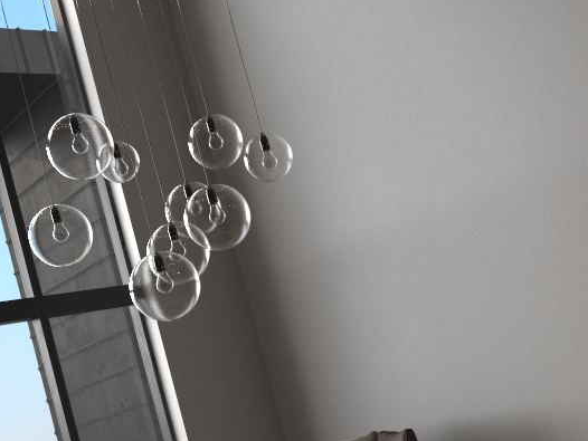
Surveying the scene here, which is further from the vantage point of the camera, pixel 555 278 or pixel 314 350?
pixel 314 350

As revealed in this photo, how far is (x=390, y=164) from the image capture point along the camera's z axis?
7115 mm

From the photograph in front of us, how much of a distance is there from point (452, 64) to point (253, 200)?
232 cm

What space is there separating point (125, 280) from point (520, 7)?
3.76 meters

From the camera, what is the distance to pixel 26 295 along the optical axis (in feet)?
24.5

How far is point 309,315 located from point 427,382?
51.1 inches

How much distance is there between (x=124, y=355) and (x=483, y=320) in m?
2.96

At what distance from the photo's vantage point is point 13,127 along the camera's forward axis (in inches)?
310

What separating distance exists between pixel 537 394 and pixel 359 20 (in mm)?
2951

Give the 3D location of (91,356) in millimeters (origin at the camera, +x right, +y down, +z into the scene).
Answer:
(-1591, 1069, 7642)

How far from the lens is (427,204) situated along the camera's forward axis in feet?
22.6

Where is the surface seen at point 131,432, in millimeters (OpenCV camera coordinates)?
(-1291, 1678, 7638)

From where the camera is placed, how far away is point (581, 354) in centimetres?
602

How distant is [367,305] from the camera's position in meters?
7.39

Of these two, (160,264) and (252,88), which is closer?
(160,264)

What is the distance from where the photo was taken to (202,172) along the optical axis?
8.58 metres

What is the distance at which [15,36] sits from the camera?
26.8 ft

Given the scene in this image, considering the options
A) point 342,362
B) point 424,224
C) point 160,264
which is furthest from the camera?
point 342,362

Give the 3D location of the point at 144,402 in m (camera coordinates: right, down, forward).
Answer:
(-1.21, 1.47, 7.80)

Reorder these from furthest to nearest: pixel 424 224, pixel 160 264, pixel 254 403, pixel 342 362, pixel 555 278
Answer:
pixel 254 403
pixel 342 362
pixel 424 224
pixel 555 278
pixel 160 264

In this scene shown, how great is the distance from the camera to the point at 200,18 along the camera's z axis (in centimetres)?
863

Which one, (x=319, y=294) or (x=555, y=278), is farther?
(x=319, y=294)

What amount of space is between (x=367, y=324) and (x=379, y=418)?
0.73 m
